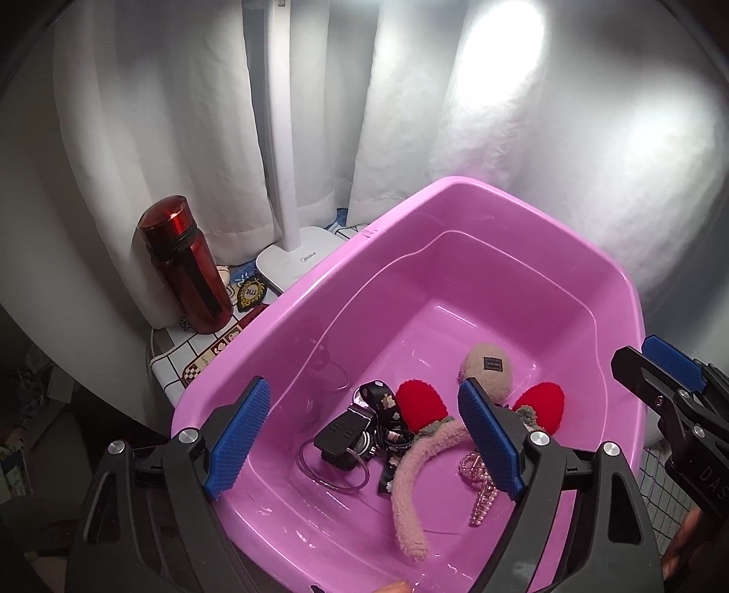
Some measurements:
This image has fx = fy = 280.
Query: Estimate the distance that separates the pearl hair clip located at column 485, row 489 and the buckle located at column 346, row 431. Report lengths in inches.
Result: 7
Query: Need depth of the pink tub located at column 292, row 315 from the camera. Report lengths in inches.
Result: 6
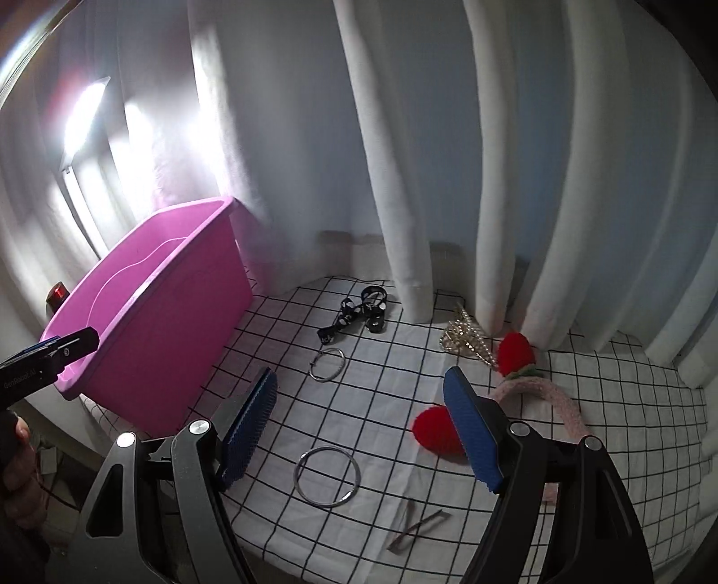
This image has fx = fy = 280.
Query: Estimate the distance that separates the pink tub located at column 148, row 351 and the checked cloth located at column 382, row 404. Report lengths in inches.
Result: 11
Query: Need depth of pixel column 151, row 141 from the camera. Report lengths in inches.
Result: 12
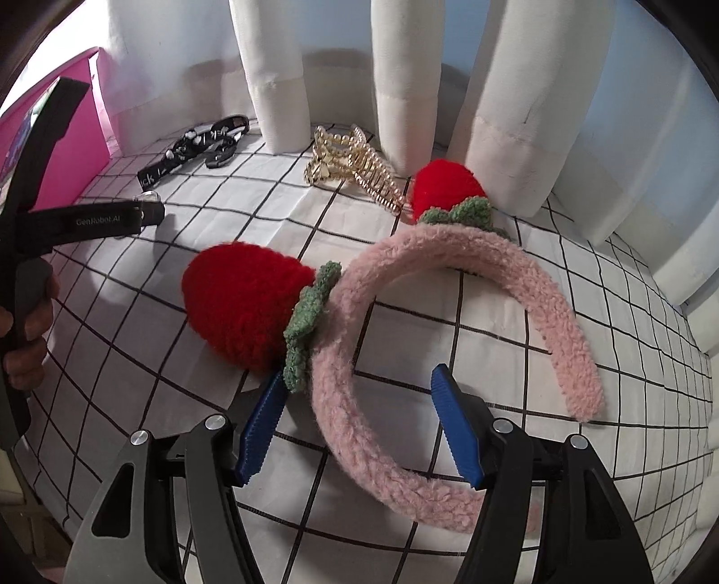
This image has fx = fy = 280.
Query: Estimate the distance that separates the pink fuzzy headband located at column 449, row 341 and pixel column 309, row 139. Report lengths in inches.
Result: 8
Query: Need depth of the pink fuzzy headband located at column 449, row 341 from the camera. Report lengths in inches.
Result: 5
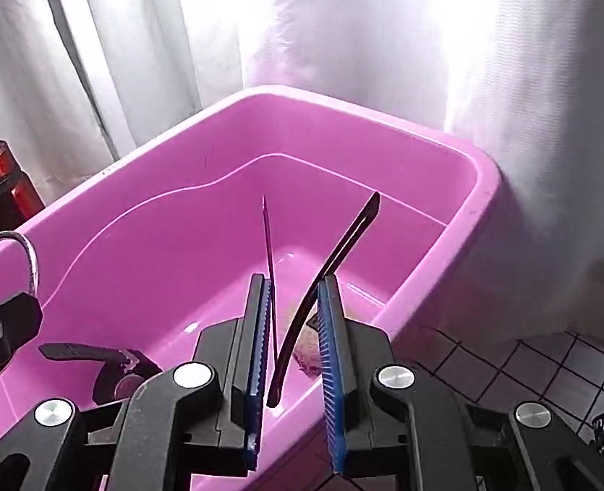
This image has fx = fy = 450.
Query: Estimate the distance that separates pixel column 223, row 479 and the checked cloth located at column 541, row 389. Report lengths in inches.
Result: 12
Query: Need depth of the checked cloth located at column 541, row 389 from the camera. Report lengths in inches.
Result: 13
